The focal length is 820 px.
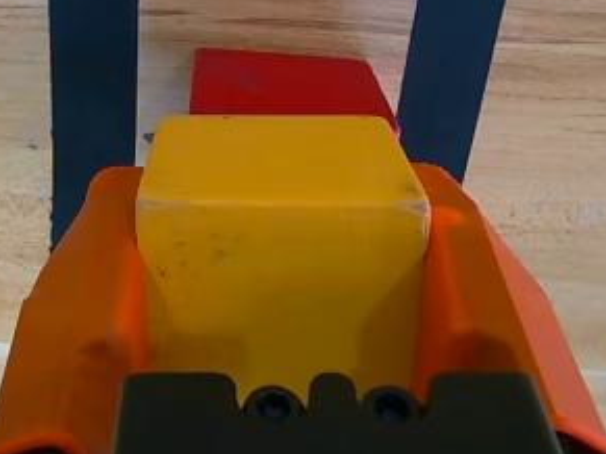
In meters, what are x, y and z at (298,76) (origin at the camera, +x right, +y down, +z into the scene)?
(-0.001, -0.033, 0.175)

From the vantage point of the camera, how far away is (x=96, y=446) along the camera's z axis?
94 millimetres

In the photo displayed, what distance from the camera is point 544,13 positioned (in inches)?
7.33

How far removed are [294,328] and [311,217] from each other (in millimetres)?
19

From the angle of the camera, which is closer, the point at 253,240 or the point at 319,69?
the point at 253,240

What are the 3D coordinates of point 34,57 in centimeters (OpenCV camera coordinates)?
(-6.1, -3.9, 18.0)

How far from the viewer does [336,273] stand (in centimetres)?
12.3

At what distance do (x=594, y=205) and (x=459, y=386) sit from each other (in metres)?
0.143

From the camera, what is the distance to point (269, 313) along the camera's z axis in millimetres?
125

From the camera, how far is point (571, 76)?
195 millimetres

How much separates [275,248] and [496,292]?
0.031 m

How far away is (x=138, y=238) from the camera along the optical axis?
0.389ft

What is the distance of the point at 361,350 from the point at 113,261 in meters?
0.041

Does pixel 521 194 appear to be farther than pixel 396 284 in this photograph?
Yes

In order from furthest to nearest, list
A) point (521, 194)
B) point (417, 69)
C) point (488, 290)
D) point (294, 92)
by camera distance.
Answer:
point (521, 194), point (417, 69), point (294, 92), point (488, 290)

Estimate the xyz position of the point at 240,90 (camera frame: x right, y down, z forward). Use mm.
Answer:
(-13, -28, 163)

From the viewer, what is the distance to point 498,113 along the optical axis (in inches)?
7.81

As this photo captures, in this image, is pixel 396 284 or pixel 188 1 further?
pixel 188 1

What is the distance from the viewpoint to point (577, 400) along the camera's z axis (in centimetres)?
10.0

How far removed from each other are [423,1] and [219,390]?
0.124m

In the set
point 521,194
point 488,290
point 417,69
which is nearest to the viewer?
point 488,290

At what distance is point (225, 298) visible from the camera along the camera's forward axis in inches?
4.86

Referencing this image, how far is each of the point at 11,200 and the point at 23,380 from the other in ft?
0.364
